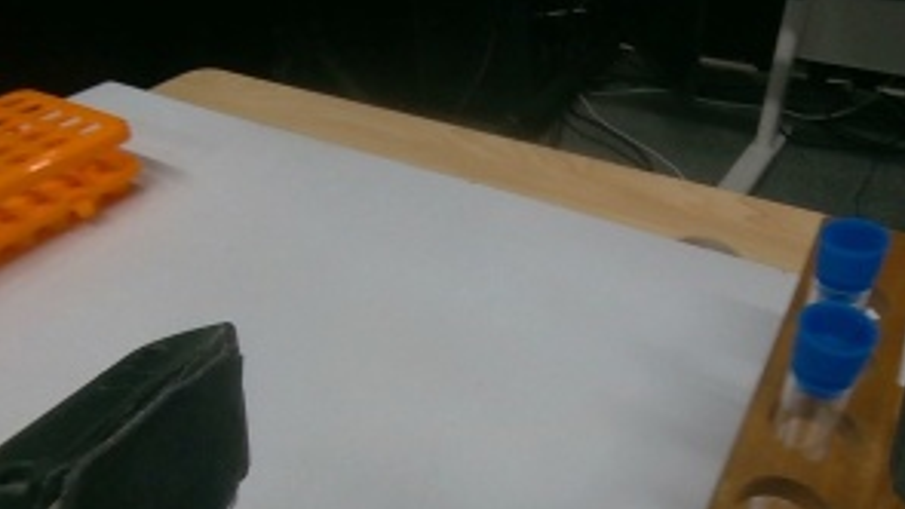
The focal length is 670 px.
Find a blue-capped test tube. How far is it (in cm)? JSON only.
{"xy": [835, 338], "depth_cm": 14.4}
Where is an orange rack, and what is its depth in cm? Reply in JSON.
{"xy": [1, 173], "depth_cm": 38.3}
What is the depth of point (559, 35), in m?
1.789
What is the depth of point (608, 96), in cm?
198.7
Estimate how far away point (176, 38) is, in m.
1.309
